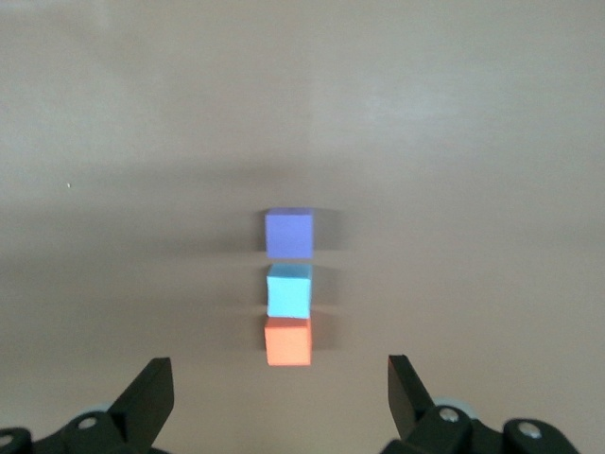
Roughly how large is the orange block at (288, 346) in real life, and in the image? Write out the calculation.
Real size: about 6.9 cm
Edges: (288, 318), (288, 365)
Apparent size = 365 - 318 = 47 px
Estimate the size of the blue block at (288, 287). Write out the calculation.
Real size: about 7.7 cm
Edges: (288, 316), (289, 264)
Apparent size = sqrt((289 - 288)^2 + (316 - 264)^2) = 52 px
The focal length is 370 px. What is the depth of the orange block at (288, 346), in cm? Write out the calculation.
Distance = focal length * real size / apparent size = 370 * 6.9 / 47 = 54.3 cm
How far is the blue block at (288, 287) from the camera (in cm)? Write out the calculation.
Distance = focal length * real size / apparent size = 370 * 7.7 / 52 = 54.8 cm
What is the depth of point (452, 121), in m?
0.491
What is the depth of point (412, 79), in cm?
48.1
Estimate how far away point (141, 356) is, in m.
0.614
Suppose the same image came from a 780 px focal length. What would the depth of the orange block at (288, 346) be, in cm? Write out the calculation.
Distance = focal length * real size / apparent size = 780 * 6.9 / 47 = 114.5 cm
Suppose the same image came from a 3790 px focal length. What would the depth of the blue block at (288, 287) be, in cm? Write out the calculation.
Distance = focal length * real size / apparent size = 3790 * 7.7 / 52 = 561.2 cm
